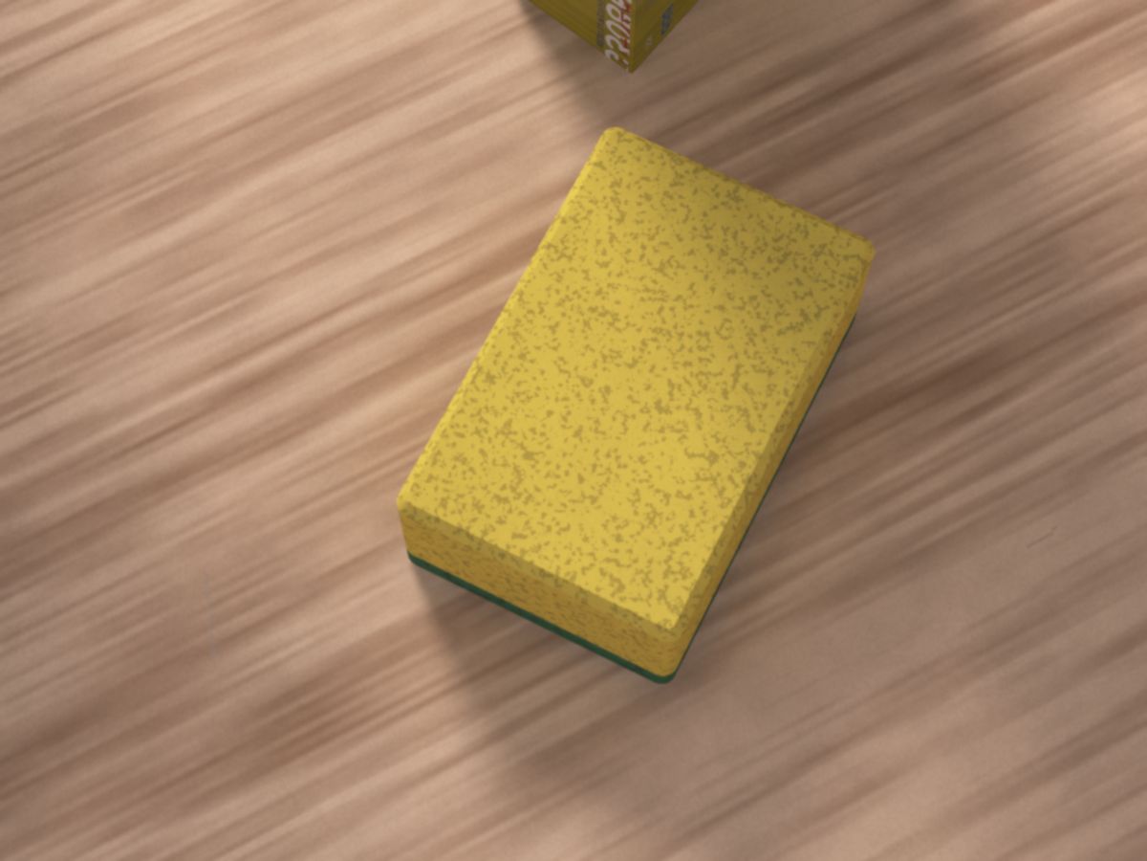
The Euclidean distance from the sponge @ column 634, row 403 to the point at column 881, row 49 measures 12.4 centimetres.
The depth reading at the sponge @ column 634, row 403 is 45.7 centimetres.
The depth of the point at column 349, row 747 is 46.9 centimetres.
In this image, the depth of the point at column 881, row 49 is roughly 52.8 centimetres.
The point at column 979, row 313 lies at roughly 50.4 centimetres from the camera.
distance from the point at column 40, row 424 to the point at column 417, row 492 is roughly 9.7 centimetres
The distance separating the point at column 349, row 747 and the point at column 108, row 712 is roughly 5.1 centimetres.
